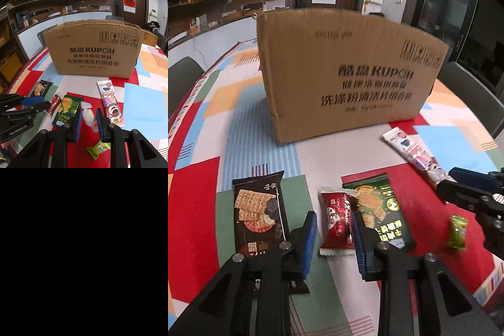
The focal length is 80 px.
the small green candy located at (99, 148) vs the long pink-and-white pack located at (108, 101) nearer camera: The small green candy.
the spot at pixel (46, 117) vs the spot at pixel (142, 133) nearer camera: The spot at pixel (142, 133).
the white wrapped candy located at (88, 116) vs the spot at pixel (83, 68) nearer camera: The white wrapped candy located at (88, 116).
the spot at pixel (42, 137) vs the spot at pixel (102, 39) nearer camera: The spot at pixel (42, 137).
